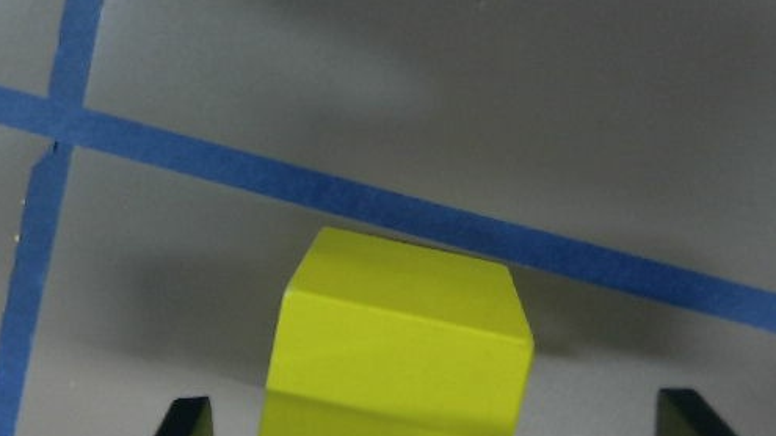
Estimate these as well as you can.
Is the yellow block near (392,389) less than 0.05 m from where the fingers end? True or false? true
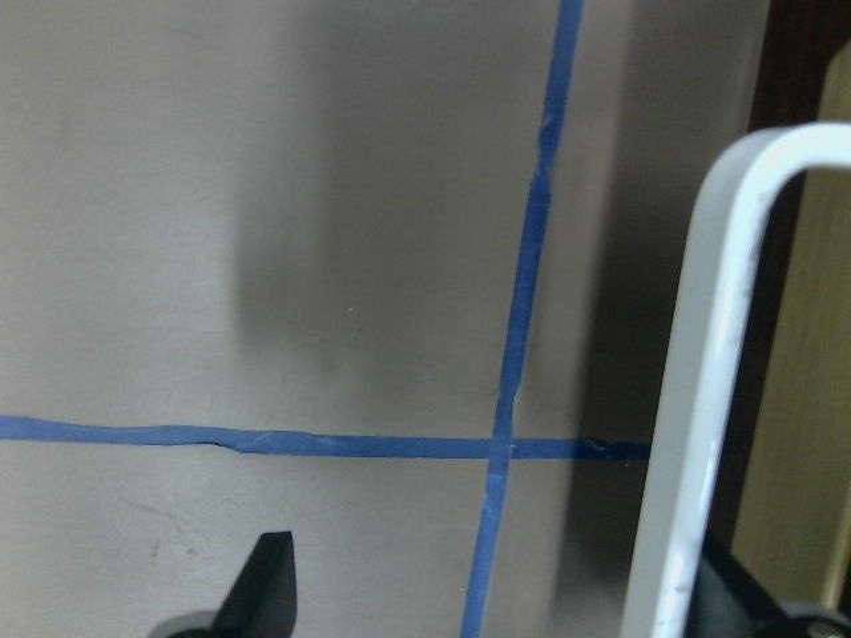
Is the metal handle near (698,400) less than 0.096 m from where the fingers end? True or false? true
